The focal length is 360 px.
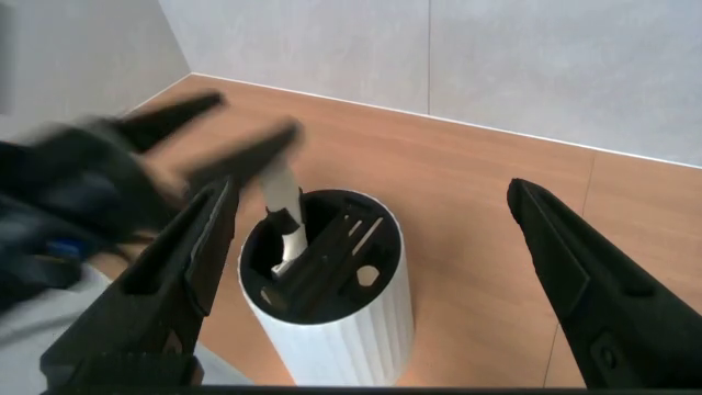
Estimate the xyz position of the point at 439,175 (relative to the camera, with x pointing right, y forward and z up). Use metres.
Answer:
(0.166, 0.661, 0.036)

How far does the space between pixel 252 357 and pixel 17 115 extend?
0.813m

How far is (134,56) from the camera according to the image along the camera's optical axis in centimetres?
97.1

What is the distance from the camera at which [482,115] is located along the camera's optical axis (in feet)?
2.347

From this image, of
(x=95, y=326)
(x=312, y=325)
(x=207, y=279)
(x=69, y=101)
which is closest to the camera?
(x=95, y=326)

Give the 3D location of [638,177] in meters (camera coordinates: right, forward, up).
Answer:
(0.487, 0.598, 0.029)

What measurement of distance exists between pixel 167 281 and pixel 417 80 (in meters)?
0.732

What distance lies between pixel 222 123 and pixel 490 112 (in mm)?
626

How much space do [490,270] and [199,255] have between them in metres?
0.490

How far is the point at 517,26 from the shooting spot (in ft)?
1.911

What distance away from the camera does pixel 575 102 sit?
0.614 metres

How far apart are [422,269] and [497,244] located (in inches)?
4.77

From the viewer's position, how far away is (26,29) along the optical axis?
0.781 meters

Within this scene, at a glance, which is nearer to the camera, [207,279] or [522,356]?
[207,279]

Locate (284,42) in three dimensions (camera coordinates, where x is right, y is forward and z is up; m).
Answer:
(-0.152, 0.852, 0.361)

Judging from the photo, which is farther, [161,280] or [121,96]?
[121,96]

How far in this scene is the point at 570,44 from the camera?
1.836ft

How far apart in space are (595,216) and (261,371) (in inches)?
20.95

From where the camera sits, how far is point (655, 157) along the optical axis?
0.609 meters

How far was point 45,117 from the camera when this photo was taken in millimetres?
848

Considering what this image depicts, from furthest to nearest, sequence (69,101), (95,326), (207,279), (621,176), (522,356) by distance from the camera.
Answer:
(69,101)
(621,176)
(522,356)
(207,279)
(95,326)

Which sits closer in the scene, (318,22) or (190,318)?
(190,318)

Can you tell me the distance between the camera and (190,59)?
109.1 cm
